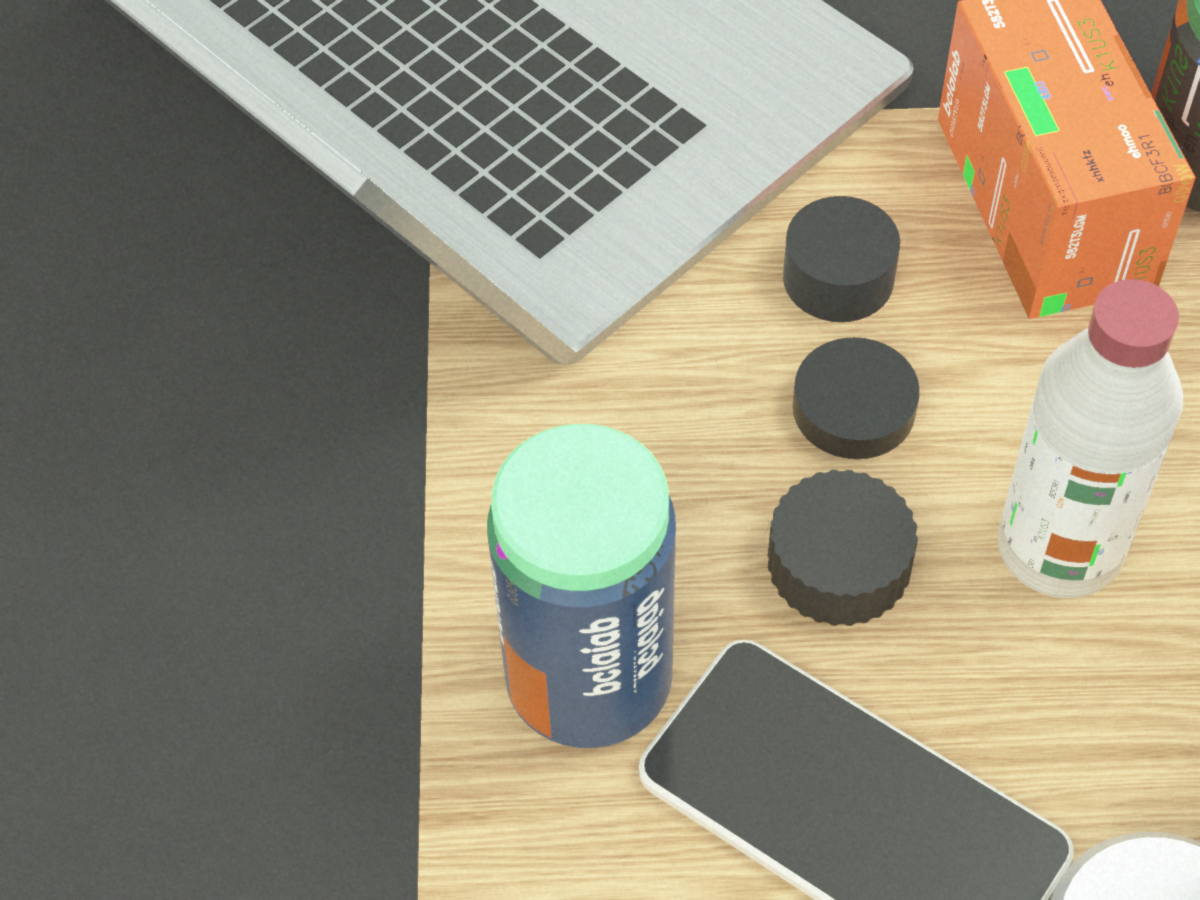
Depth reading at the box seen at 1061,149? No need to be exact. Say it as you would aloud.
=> ninety centimetres
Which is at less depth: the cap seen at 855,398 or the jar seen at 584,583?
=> the jar
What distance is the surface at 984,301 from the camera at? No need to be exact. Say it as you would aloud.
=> ninety-six centimetres
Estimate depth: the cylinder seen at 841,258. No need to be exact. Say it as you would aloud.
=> ninety-four centimetres
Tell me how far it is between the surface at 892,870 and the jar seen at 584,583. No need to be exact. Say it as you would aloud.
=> eighteen centimetres
